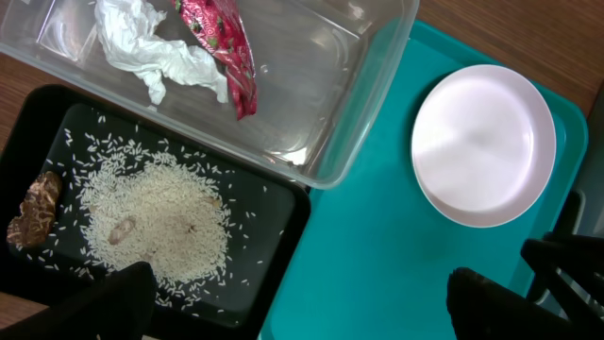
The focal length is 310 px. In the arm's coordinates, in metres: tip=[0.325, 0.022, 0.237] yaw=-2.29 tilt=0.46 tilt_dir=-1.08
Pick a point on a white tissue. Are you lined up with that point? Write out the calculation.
White tissue: pixel (147, 56)
Spot straight below the gripper: (264, 194)
Error right in the image: about -0.107 m
Error up in the image: about 0.128 m
Image right, in the arm's axes = (cos(yaw), sin(yaw)) = (cos(-2.29), sin(-2.29)) = (-0.659, -0.752)
Image up, in the arm's axes = (-sin(yaw), cos(yaw)) = (0.752, -0.659)
Move = error right * image right + error up * image up = -0.107 * (-0.659, -0.752) + 0.128 * (0.752, -0.659) = (0.167, -0.004) m
Goal = tip + move = (0.325, 0.022) + (0.167, -0.004) = (0.492, 0.018) m
Distance to move = sqrt(0.167^2 + (-0.004)^2) = 0.167 m
Lined up (within 0.02 m)? 0.167 >= 0.02, so no
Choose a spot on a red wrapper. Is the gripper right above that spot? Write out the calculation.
Red wrapper: pixel (210, 15)
Spot straight below the gripper: (264, 194)
Error right in the image: about -0.053 m
Error up in the image: about 0.170 m
Image right, in the arm's axes = (cos(yaw), sin(yaw)) = (cos(-2.29), sin(-2.29)) = (-0.659, -0.752)
Image up, in the arm's axes = (-sin(yaw), cos(yaw)) = (0.752, -0.659)
Move = error right * image right + error up * image up = -0.053 * (-0.659, -0.752) + 0.170 * (0.752, -0.659) = (0.163, -0.072) m
Goal = tip + move = (0.325, 0.022) + (0.163, -0.072) = (0.488, -0.050) m
Distance to move = sqrt(0.163^2 + (-0.072)^2) = 0.178 m
Lined up (within 0.02 m)? 0.178 >= 0.02, so no
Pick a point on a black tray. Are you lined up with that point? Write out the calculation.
Black tray: pixel (58, 110)
Spot straight below the gripper: (264, 194)
Error right in the image: about -0.199 m
Error up in the image: about 0.083 m
Image right, in the arm's axes = (cos(yaw), sin(yaw)) = (cos(-2.29), sin(-2.29)) = (-0.659, -0.752)
Image up, in the arm's axes = (-sin(yaw), cos(yaw)) = (0.752, -0.659)
Move = error right * image right + error up * image up = -0.199 * (-0.659, -0.752) + 0.083 * (0.752, -0.659) = (0.194, 0.095) m
Goal = tip + move = (0.325, 0.022) + (0.194, 0.095) = (0.519, 0.117) m
Distance to move = sqrt(0.194^2 + 0.095^2) = 0.216 m
Lined up (within 0.02 m)? 0.216 >= 0.02, so no
